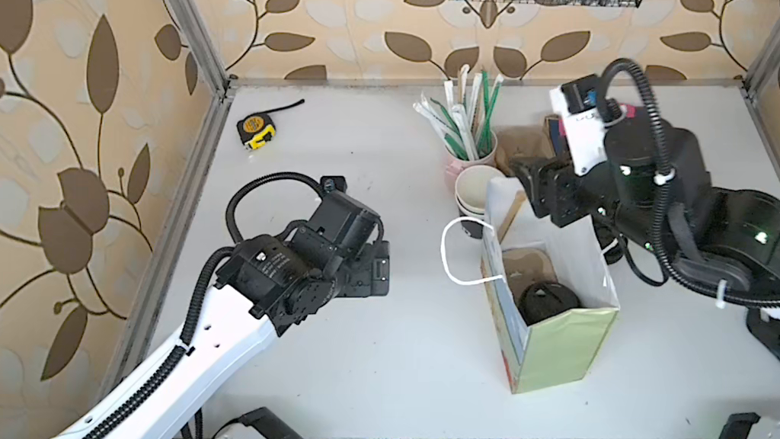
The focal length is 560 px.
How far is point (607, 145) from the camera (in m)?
0.46
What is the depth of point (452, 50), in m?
1.20
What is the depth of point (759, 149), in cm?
112.9
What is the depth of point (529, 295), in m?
0.79
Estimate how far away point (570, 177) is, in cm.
55.0
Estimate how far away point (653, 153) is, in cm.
42.9
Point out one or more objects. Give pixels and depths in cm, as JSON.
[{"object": "stacked black paper cups", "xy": [470, 197], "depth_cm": 89.8}, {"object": "pink cup with straws", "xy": [460, 120], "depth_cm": 88.4}]
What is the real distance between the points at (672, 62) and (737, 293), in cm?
87.9
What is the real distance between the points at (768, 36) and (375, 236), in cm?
98.2
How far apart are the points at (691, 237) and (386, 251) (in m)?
0.39
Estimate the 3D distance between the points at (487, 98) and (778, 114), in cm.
70.2
